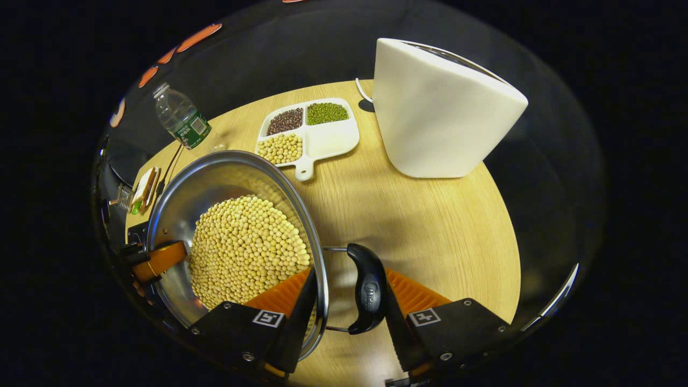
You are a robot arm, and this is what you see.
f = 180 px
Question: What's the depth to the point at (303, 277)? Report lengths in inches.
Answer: approx. 4.8 in

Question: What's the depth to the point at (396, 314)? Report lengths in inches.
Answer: approx. 2.9 in

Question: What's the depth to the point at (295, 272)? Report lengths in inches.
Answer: approx. 6.0 in

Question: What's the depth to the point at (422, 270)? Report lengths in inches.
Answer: approx. 6.4 in

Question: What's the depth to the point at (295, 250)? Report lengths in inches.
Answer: approx. 6.4 in

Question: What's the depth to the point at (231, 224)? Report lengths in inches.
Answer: approx. 7.0 in

